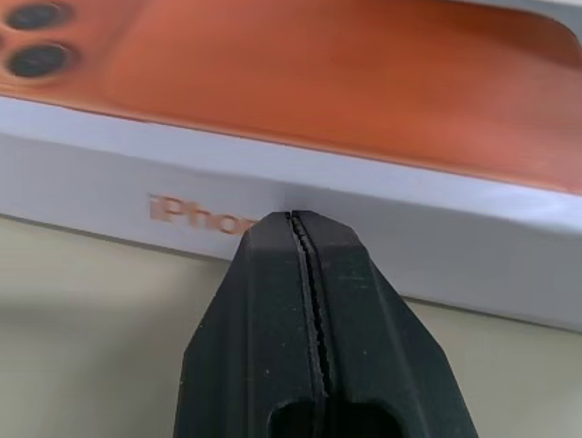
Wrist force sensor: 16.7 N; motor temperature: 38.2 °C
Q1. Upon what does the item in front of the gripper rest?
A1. On a pale, cream-coloured surface.

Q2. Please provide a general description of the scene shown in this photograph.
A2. A white product box with a picture of an orange phone on its top lies on a pale surface. Orange lettering is printed on the side of the box. Closed black gripper jaws extend from the bottom of the view and cover part of the lettering.

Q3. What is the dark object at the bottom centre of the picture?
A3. A pair of closed gripper jaws.

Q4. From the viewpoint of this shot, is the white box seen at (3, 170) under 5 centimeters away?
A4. No

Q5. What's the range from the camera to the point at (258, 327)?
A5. 6.4 centimeters

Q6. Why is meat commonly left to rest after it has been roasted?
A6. Resting allows the juices to redistribute, so that the meat remains moist when it is carved.

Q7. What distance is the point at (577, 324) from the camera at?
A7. 12.1 centimeters

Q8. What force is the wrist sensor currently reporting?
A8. The wrist sensor is reporting a force of 16.7 N.

